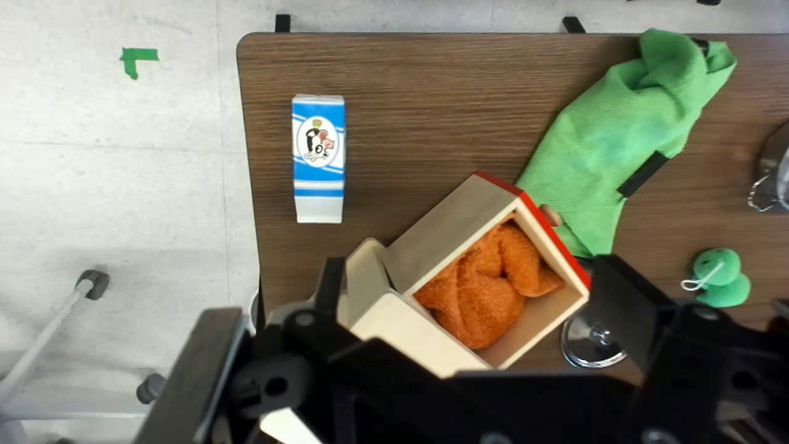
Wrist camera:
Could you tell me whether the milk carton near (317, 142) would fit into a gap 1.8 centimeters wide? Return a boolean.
false
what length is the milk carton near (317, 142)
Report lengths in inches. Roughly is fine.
I'd say 4 inches.
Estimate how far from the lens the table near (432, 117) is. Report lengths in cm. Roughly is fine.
About 38 centimeters.
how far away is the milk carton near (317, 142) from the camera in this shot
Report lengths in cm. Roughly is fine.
Roughly 33 centimeters.
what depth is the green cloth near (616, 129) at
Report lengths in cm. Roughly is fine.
The green cloth near (616, 129) sits about 37 centimeters away.
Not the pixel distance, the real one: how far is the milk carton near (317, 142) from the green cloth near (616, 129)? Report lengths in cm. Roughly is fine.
Looks like 24 centimeters.
